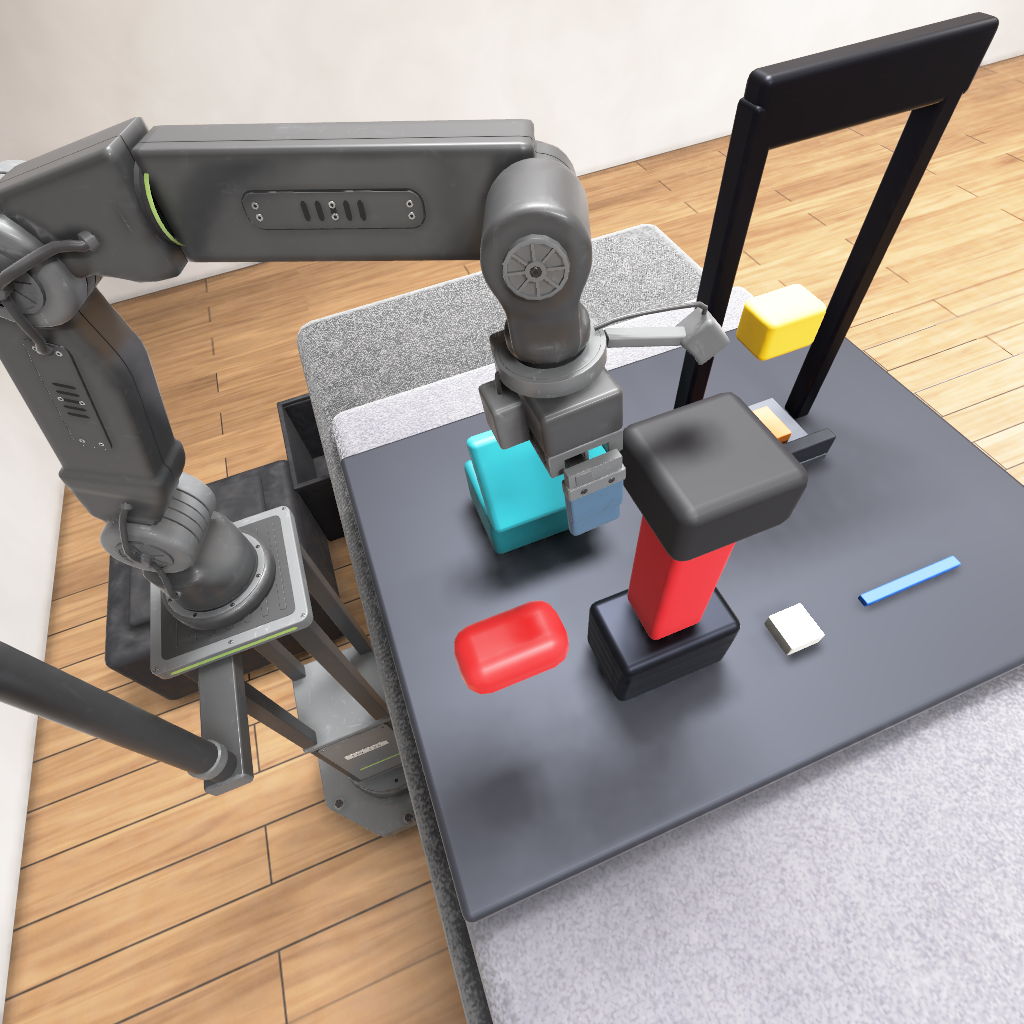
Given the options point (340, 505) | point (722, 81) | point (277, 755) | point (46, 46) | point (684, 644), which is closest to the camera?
point (684, 644)

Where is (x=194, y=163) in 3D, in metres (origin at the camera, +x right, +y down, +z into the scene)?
(-0.169, -0.185, 0.302)

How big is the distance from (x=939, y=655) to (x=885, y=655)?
0.06m

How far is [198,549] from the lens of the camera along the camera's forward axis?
0.64m

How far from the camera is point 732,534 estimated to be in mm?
396

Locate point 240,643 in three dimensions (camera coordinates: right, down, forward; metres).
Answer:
(-0.325, 0.157, 0.681)

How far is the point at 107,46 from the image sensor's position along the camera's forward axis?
212.0cm

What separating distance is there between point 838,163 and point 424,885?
3.73 meters

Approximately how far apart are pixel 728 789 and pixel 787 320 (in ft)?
1.71

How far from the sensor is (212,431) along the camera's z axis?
221.0cm

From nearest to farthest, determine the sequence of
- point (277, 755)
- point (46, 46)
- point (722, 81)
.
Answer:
point (277, 755), point (46, 46), point (722, 81)

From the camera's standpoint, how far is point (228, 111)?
2.39 meters

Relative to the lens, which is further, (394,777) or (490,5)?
(490,5)

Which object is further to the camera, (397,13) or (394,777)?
(397,13)

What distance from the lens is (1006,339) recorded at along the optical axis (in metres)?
2.15

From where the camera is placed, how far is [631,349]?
41.78 inches

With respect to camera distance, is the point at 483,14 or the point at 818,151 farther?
the point at 818,151

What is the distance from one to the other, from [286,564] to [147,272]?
45.2 centimetres

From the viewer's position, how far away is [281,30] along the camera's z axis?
2260 mm

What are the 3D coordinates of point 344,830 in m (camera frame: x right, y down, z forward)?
(-0.404, 0.769, 1.372)

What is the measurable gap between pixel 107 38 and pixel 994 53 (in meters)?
4.83

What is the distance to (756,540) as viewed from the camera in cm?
76.1

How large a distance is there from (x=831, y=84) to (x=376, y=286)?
8.191 feet
